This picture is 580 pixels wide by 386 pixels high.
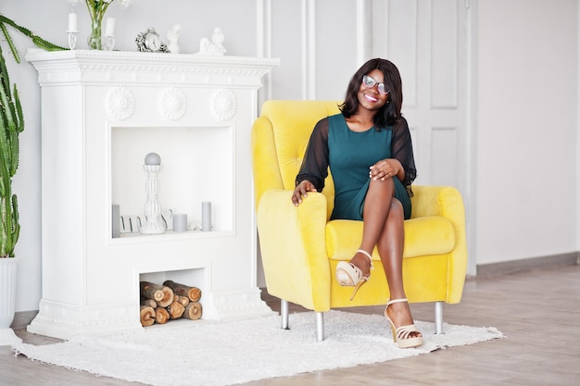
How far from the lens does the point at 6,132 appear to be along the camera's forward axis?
418 centimetres

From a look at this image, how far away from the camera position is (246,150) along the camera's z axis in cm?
487

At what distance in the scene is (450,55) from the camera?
6.20 m

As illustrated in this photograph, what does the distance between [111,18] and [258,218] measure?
3.77ft

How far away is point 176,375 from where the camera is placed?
3.44m

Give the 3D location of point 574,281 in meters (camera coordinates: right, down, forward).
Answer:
(1.74, 0.54, 6.11)

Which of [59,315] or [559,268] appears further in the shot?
[559,268]

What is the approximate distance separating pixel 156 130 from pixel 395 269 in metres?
1.55

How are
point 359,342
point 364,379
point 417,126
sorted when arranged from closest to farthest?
point 364,379 → point 359,342 → point 417,126

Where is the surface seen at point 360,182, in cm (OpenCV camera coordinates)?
(30, -4, 422)

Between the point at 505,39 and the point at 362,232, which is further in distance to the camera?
the point at 505,39

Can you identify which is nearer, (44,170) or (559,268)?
(44,170)

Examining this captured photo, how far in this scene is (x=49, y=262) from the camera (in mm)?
4461

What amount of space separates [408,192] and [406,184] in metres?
0.11

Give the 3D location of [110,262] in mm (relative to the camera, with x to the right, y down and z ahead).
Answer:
(-790, 306, 4398)

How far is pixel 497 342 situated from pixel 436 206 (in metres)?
0.63

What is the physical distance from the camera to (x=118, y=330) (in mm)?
4359

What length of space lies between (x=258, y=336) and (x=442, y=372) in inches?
37.2

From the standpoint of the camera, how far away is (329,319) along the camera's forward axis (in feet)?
14.9

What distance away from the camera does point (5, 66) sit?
166 inches

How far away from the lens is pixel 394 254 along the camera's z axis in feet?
12.9

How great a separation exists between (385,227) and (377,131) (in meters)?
0.51

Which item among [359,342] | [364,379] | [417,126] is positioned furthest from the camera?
[417,126]
